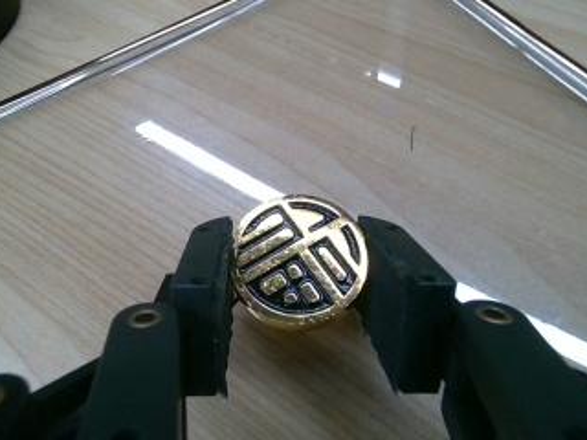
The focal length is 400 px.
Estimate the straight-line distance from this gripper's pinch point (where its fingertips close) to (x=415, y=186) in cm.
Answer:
5.0

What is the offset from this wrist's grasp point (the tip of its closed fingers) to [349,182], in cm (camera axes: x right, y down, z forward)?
(1.9, -1.9, 2.3)

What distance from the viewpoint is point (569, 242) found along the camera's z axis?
0.127m

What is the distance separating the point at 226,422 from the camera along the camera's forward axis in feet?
0.339

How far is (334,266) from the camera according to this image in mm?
87

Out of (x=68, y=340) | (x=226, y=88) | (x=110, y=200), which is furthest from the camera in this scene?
(x=226, y=88)

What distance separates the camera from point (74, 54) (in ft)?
0.547

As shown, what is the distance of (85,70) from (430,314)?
164 mm

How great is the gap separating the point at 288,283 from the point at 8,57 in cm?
17.3

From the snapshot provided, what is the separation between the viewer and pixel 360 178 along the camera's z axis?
13.7 cm

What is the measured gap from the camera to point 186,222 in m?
0.129

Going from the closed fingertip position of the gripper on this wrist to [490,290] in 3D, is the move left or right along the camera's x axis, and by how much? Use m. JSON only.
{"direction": "right", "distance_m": 0.058}

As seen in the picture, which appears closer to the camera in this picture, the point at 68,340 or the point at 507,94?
the point at 68,340

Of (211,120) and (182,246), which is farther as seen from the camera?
(211,120)

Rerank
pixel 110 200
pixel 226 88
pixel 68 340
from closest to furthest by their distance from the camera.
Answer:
1. pixel 68 340
2. pixel 110 200
3. pixel 226 88

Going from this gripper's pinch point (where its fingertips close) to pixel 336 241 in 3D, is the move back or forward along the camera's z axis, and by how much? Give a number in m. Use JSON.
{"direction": "back", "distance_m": 0.023}

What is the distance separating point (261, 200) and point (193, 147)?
1.34 inches

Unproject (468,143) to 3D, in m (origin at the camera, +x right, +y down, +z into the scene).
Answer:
(0.060, -0.026, 0.143)

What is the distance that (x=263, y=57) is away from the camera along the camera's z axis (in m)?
0.163

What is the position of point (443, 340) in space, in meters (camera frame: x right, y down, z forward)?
(0.026, 0.021, 0.073)

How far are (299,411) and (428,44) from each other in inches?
5.71

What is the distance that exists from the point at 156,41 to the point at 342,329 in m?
0.142

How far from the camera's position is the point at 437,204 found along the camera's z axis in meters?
0.133

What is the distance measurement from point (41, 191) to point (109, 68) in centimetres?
6.1

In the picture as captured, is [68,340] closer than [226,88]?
Yes

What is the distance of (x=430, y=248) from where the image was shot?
0.413 feet

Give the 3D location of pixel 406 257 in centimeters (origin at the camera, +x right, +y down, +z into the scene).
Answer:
(2.1, 0.7, 7.8)
